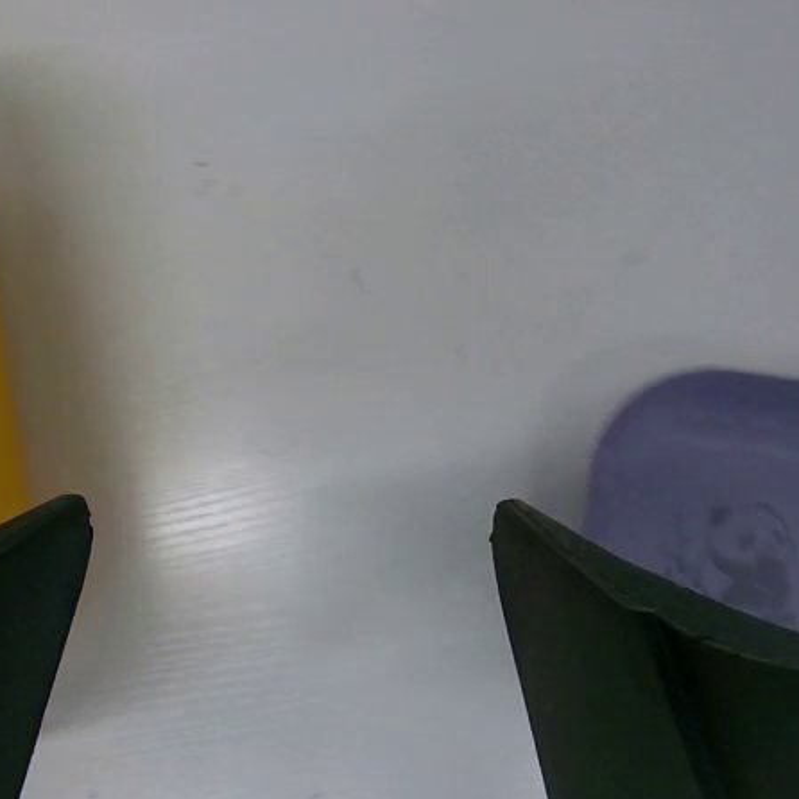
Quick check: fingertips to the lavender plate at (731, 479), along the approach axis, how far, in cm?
9.1 cm

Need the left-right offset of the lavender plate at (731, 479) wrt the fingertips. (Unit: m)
right 0.180 m

